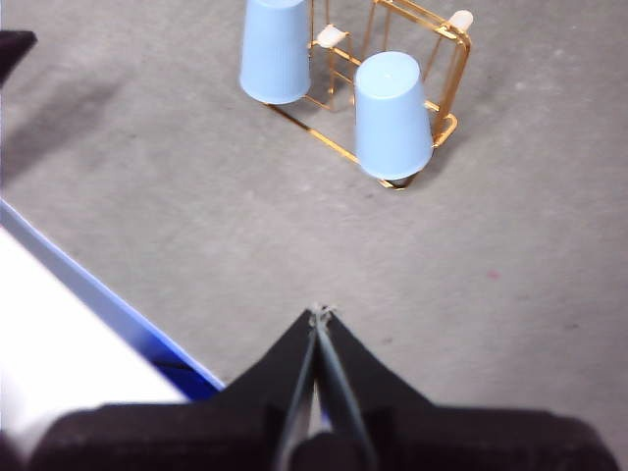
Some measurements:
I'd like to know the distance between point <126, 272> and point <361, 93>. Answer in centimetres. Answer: 30.2 centimetres.
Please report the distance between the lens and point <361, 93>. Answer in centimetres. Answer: 39.1 centimetres.
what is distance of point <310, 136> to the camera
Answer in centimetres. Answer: 54.1 centimetres.
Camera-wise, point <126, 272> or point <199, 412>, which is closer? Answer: Point <199, 412>.
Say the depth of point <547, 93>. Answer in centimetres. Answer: 56.4 centimetres.
